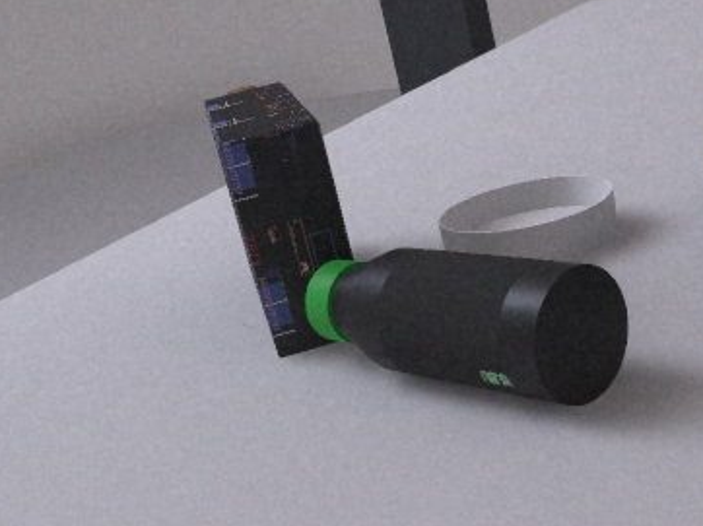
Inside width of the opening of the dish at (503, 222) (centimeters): 7.6
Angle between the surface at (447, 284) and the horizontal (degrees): 34
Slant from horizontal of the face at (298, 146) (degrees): 90
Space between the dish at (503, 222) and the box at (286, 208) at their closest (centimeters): 4.5
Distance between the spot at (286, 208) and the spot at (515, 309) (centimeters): 13.2
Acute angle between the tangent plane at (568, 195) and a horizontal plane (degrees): 86
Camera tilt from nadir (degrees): 74
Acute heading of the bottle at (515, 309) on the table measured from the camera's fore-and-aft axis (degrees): 36
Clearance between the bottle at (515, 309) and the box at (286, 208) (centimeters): 0.9
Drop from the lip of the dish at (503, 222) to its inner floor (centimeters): 1.4
